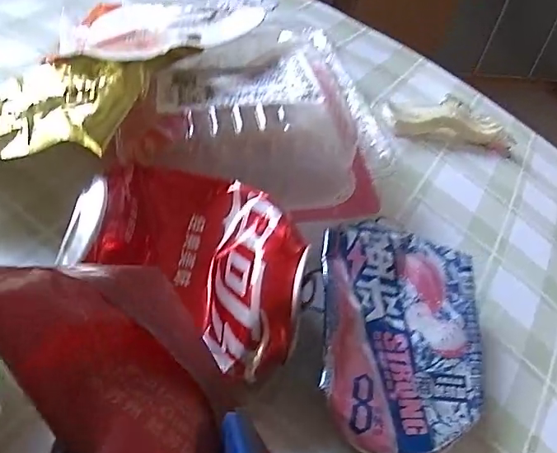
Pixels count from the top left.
Where in the image can you see the gold wrapper?
Answer:
(57, 111)
Find the dark red snack bag and give the pixel.
Answer:
(131, 400)
Point to a crushed red can.
Answer:
(197, 276)
